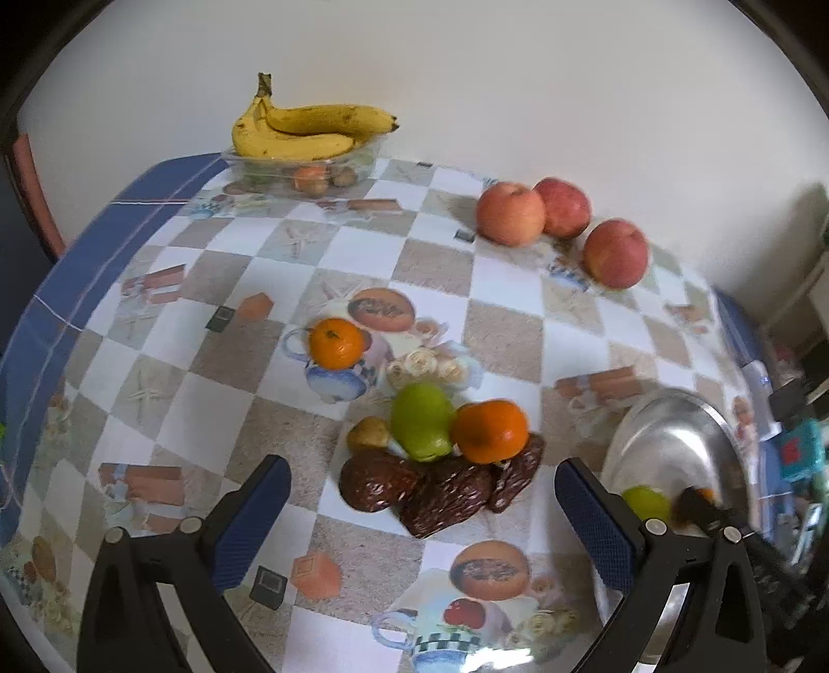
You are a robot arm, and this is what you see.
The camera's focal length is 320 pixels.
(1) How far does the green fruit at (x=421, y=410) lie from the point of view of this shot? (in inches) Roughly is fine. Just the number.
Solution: 7
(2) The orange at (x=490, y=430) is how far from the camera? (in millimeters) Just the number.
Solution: 154
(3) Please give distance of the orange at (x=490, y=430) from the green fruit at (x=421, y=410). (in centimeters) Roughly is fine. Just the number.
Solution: 4
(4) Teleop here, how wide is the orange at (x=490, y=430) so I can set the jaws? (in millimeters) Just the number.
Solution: 41
